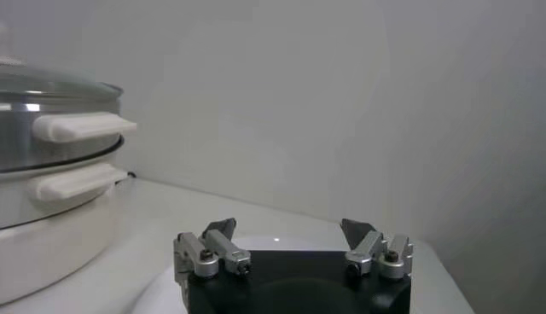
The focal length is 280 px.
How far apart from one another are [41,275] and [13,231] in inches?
2.38

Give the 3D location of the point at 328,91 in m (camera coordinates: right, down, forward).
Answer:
(0.098, -0.127, 0.525)

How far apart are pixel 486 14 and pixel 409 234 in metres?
0.400

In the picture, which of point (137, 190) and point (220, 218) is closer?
point (220, 218)

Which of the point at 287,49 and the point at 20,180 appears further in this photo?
the point at 287,49

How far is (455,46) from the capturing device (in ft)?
1.520

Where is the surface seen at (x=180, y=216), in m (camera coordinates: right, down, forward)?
(-0.173, 0.101, 0.510)

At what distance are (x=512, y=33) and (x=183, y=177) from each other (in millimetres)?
660

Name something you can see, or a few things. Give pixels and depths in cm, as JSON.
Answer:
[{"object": "steamer", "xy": [34, 136], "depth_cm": 25.7}, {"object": "white plate", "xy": [281, 243], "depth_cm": 43.2}]

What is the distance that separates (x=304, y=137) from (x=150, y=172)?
14.58 inches

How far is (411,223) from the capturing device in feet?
1.817

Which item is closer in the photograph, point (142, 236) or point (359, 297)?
point (359, 297)

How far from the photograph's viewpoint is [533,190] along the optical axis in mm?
495

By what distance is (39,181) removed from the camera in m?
0.263

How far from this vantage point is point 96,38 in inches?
24.54

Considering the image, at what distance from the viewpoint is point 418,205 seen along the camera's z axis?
0.542m

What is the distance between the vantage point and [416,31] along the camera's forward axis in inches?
18.50

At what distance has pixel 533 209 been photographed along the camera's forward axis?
503 mm
